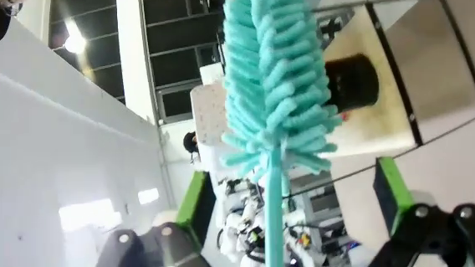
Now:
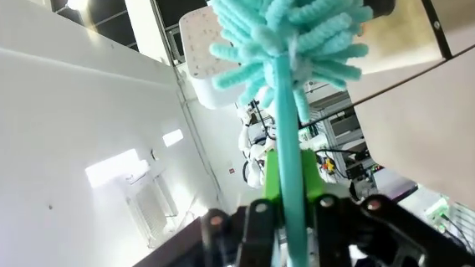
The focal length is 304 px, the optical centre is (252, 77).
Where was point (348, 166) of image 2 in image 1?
[324, 241]
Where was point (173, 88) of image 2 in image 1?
[155, 147]
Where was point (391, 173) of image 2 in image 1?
[367, 250]
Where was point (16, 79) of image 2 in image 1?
[7, 108]
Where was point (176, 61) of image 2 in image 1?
[161, 121]
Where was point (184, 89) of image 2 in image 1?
[165, 151]
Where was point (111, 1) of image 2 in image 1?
[107, 50]
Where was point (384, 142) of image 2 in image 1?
[360, 219]
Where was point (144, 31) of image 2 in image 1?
[134, 87]
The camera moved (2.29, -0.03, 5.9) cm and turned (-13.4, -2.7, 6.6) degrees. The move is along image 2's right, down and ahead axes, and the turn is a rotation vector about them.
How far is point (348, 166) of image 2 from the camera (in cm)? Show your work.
In image 1: (324, 241)
Lens distortion: too large to triangulate
Depth ≈ 226.9 cm
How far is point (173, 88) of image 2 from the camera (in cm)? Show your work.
In image 1: (155, 147)
Lens distortion: too large to triangulate
Depth ≈ 536.8 cm
